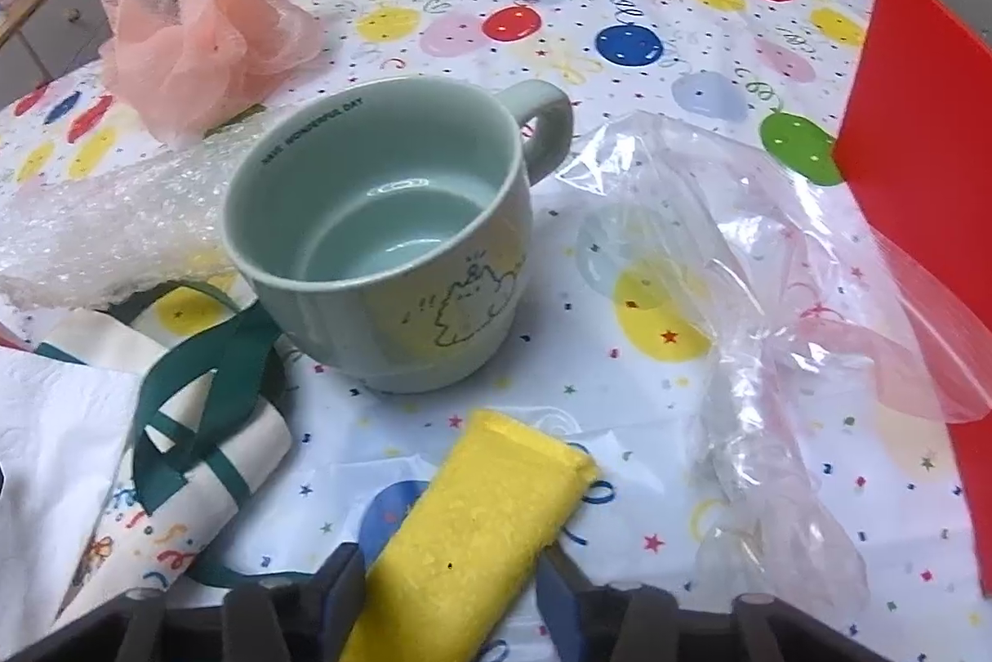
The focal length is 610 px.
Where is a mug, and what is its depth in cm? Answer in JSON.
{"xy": [377, 220], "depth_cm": 20.6}
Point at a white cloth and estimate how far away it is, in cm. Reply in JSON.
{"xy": [55, 422], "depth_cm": 19.2}
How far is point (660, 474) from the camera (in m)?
0.177
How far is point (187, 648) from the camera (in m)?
0.085
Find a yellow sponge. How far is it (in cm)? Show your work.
Pixel: (509, 485)
Edge pixels: (401, 526), (512, 598)
Size in pixels = √((512 - 401)² + (598 - 526)²) = 132 px
True size ≈ 3.5 cm
Depth = focal length × true size / size in pixels = 610 × 3.5 / 132 = 16.2 cm
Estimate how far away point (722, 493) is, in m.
0.170
